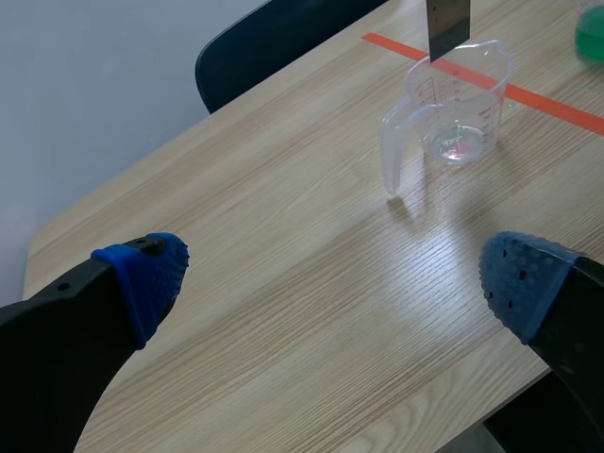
The spot at pixel [444, 393] and the spot at pixel [320, 214] differ in depth, and the closer of them is the spot at pixel [444, 393].
Relative to the camera, the spot at pixel [375, 136] sits at a depth of 17.9 inches.
Between the table at [282, 237] and the spot at pixel [385, 82], the more distant from the lens is the spot at pixel [385, 82].
Looking through the camera, the spot at pixel [25, 23] is about 25.4 inches away.
The range from the camera to the spot at pixel [590, 279] is 2.9 inches.
The camera's distance to the spot at pixel [403, 263] comes out to 13.2 inches.
A string stretched from the table at [282, 237] to the spot at pixel [590, 279] would measure 13.5 inches.
